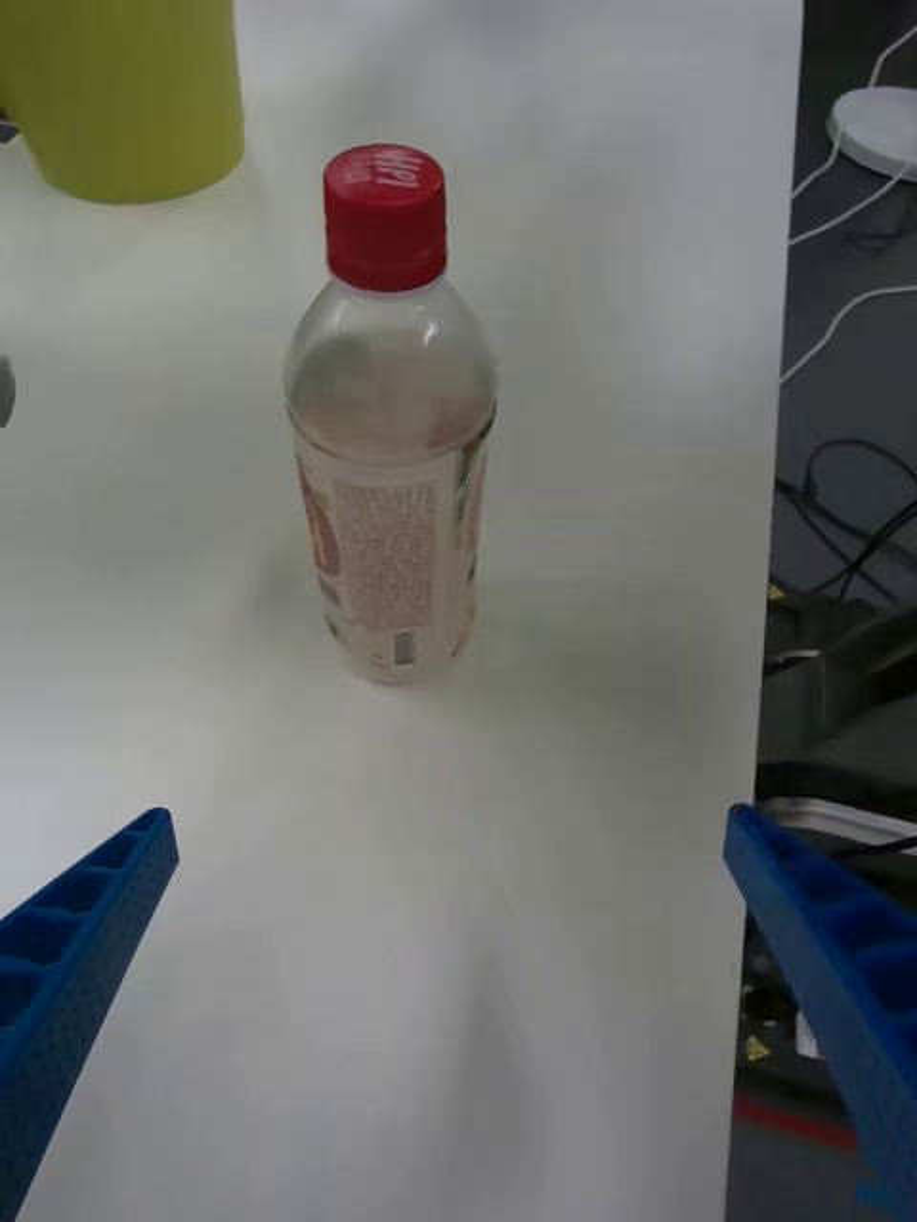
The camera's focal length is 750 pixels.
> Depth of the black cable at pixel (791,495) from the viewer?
Looks like 56.9 inches.
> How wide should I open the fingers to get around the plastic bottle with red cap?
Probably around 2.4 inches.
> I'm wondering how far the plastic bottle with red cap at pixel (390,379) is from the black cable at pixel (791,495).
55.7 inches
